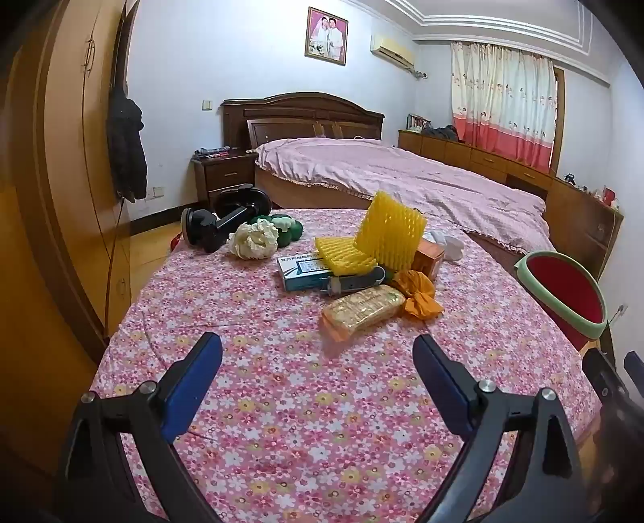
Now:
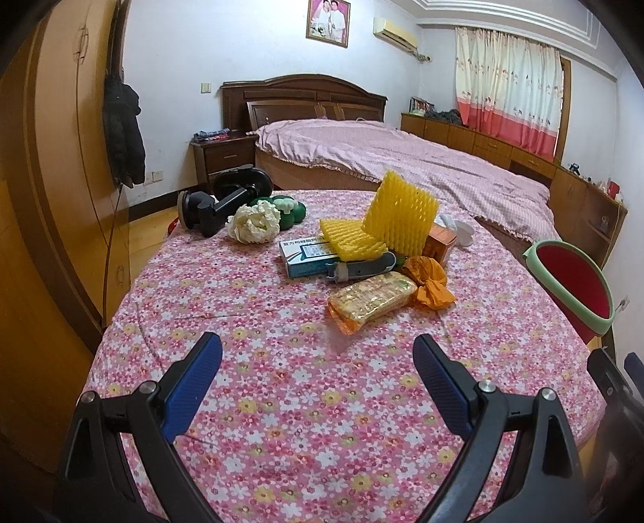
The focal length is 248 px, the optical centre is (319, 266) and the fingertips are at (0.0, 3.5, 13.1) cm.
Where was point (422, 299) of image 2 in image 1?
[409, 310]
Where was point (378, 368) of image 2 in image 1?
[367, 372]
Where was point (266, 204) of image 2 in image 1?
[265, 222]
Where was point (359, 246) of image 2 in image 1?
[350, 261]
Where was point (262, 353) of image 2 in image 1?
[260, 359]
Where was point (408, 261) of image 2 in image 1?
[397, 275]
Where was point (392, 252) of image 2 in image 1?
[382, 267]
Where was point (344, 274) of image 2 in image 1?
[337, 287]
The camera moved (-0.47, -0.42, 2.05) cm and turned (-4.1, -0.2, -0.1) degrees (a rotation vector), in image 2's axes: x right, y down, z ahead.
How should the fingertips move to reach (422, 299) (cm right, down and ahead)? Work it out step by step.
Same point in image 1: (409, 310)
Lens distortion: small
Without the rotation = (409, 310) rotated by (4.1, 0.2, 0.1) degrees = (409, 292)
Disparity in x = 409 - 422 = -13 px
Pixels from centre = 409 - 319 = 90 px
Depth = (focal length × move right - pixels from centre × move ahead) / disparity = (248 × (-0.47) - 90 × 2.05) / (-13) = (-116.56 - 184.5) / (-13) = -301.06 / (-13) = 23.2 cm
Right of the camera ≈ 10.3 cm
Down from the camera ≈ 3.4 cm
Offset = (right, down, depth) - fingertips = (10.3, 3.4, 23.2) - (0.0, 3.5, 13.1) = (10.3, -0.1, 10.1) cm
Between the fingers? no
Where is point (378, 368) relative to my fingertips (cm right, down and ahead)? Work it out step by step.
Same point in image 1: (367, 372)
Lens distortion: small
Without the rotation = (367, 372) rotated by (4.1, 0.2, 0.1) degrees = (366, 352)
Disparity in y = 352 - 368 = -16 px
Pixels from centre = 352 - 266 = 86 px
Depth = (focal length × move down - pixels from centre × move ahead) / disparity = (248 × (-0.42) - 86 × 2.05) / (-16) = (-104.16 - 176.3) / (-16) = -280.46 / (-16) = 17.5 cm
Right of the camera ≈ 4.6 cm
Down from the camera ≈ 7.9 cm
Offset = (right, down, depth) - fingertips = (4.6, 7.9, 17.5) - (0.0, 3.5, 13.1) = (4.6, 4.4, 4.4) cm
Between the fingers? no
